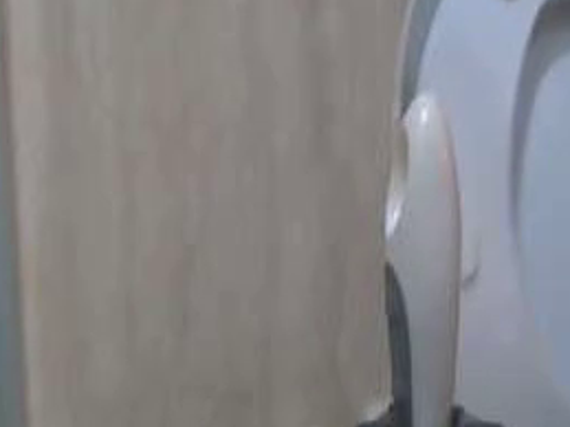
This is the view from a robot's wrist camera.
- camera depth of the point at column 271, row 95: 0.89 metres
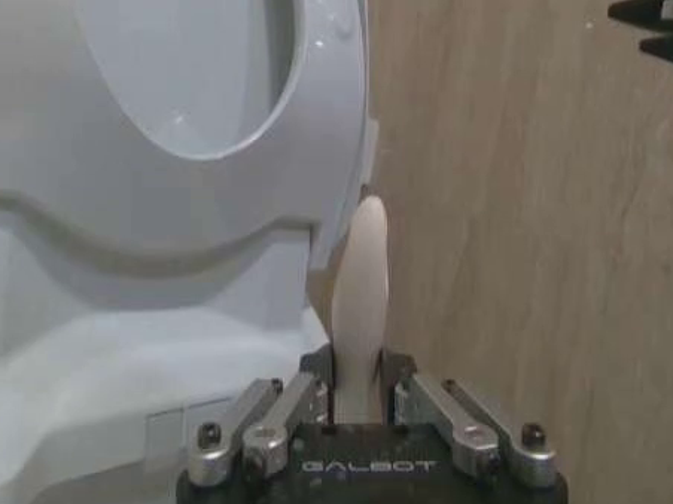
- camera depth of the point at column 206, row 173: 0.38 metres
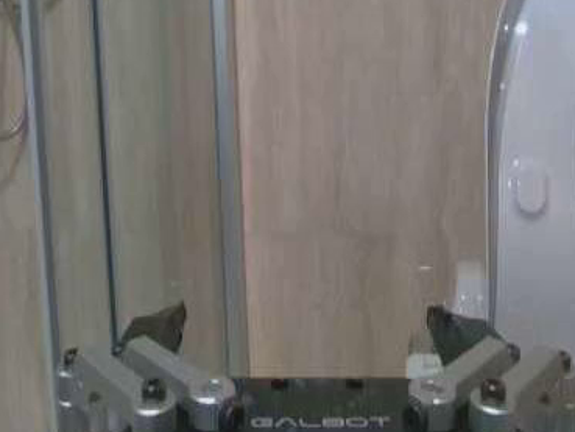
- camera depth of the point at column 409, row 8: 0.85 metres
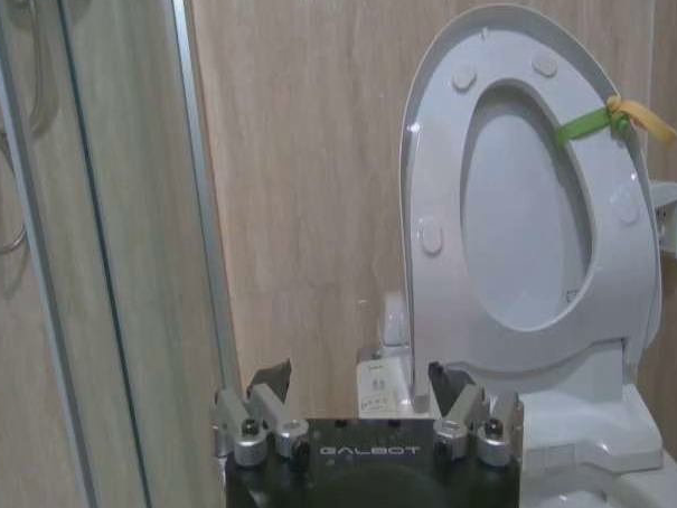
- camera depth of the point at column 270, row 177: 0.87 metres
